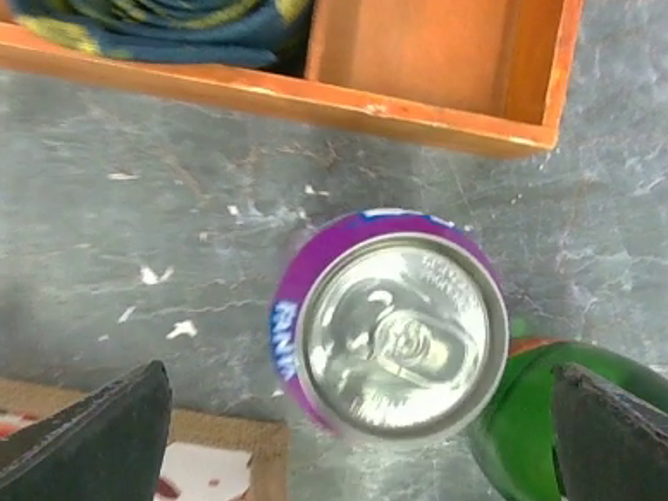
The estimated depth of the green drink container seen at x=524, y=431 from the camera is 209 millimeters.
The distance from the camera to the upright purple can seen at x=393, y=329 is 166 millimeters.
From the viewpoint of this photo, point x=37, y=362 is 265 millimeters away.
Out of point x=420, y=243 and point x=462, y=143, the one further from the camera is point x=462, y=143.
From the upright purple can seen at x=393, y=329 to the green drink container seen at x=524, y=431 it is 74 millimeters.
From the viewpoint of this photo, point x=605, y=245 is 290 millimeters away.
